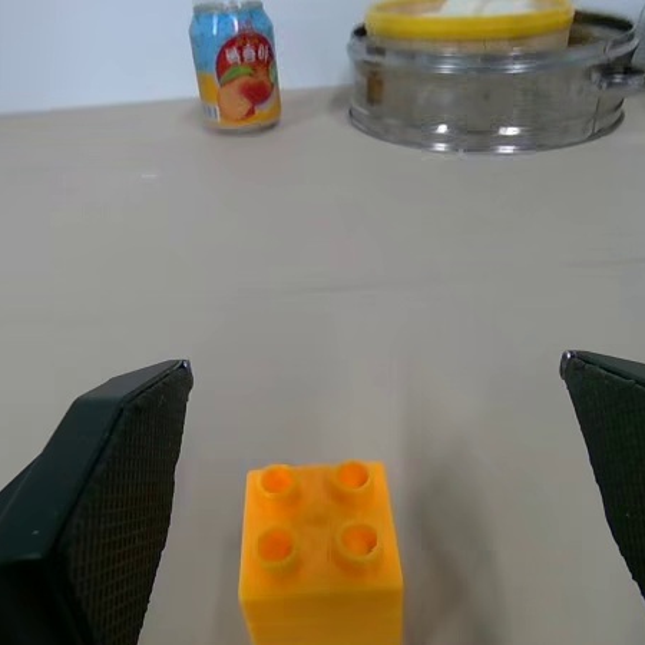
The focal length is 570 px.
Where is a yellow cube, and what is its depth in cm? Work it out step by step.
Pixel: (321, 576)
Endpoints: (240, 576), (400, 566)
Apparent size = √((400 − 240)² + (576 − 566)²) = 160 px
Actual size ≈ 3.2 cm
Depth = focal length × actual size ÷ apparent size = 570 × 3.2 ÷ 160 = 11.4 cm
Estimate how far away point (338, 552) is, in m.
0.111
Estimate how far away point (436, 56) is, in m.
0.375
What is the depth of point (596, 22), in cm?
42.2
